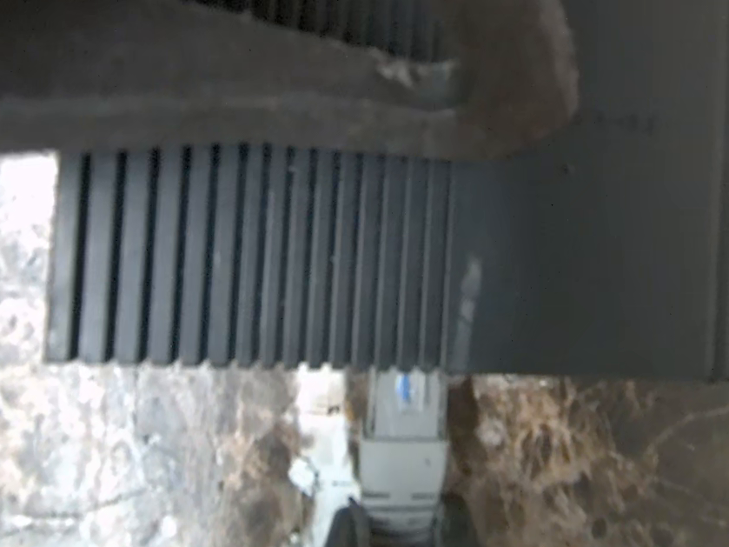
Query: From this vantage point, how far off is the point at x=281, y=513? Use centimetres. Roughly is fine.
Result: 11 centimetres
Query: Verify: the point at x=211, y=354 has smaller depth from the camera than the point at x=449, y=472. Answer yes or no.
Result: yes
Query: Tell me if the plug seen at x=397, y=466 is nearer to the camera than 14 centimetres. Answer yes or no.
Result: yes
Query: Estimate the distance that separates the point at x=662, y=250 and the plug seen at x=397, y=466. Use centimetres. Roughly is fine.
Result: 5 centimetres
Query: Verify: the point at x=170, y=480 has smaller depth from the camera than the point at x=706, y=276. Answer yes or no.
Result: no
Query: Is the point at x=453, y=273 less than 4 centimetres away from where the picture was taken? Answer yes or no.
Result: no
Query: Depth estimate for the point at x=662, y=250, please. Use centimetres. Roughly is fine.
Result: 8 centimetres
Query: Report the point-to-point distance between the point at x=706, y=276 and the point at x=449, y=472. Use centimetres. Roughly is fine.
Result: 5 centimetres
